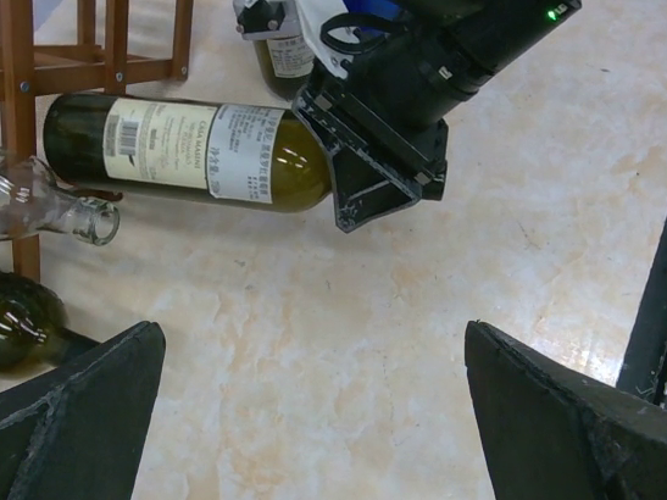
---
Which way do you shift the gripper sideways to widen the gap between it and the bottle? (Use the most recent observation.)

right

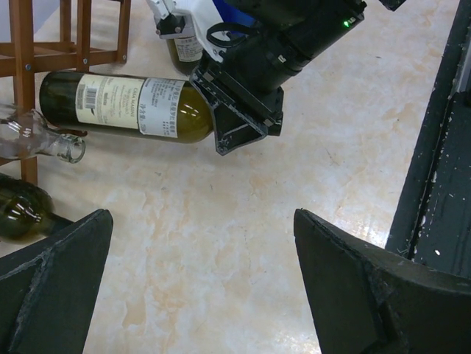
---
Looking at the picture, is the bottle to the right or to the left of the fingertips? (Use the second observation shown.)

left

